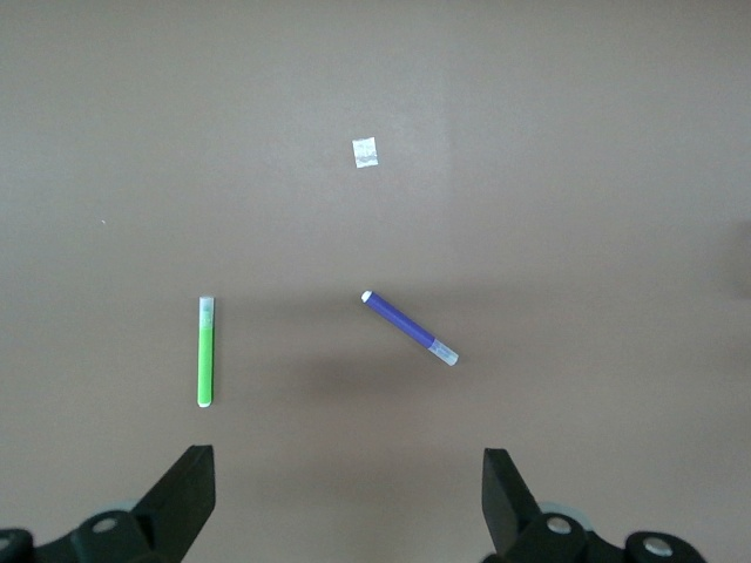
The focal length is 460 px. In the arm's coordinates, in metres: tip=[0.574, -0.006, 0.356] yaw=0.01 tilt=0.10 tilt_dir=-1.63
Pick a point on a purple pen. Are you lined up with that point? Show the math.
Purple pen: pixel (371, 298)
Spot straight below the gripper: (372, 280)
Gap right in the picture ≈ -0.001 m
Gap up in the picture ≈ -0.018 m
Picture right, in the arm's axes = (cos(yaw), sin(yaw)) = (cos(0.01), sin(0.01)) = (1.000, 0.010)
Picture up, in the arm's axes = (-sin(yaw), cos(yaw)) = (-0.010, 1.000)
Move = gap right × picture right + gap up × picture up = -0.001 × (1.000, 0.010) + (-0.018) × (-0.010, 1.000) = (-0.001, -0.018) m
New position = tip + move = (0.574, -0.006) + (-0.001, -0.018) = (0.573, -0.024) m
Distance to move = √((-0.001)² + (-0.018)²) = 0.018 m
Lined up (within 0.02 m)? 0.018 < 0.02, so yes
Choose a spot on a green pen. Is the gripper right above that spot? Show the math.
Green pen: pixel (204, 302)
Spot straight below the gripper: (372, 280)
Gap right in the picture ≈ -0.192 m
Gap up in the picture ≈ -0.019 m
Picture right, in the arm's axes = (cos(yaw), sin(yaw)) = (cos(0.01), sin(0.01)) = (1.000, 0.010)
Picture up, in the arm's axes = (-sin(yaw), cos(yaw)) = (-0.010, 1.000)
Move = gap right × picture right + gap up × picture up = -0.192 × (1.000, 0.010) + (-0.019) × (-0.010, 1.000) = (-0.192, -0.021) m
New position = tip + move = (0.574, -0.006) + (-0.192, -0.021) = (0.382, -0.027) m
Distance to move = √((-0.192)² + (-0.021)²) = 0.193 m
Lined up (within 0.02 m)? 0.193 ≥ 0.02, so no
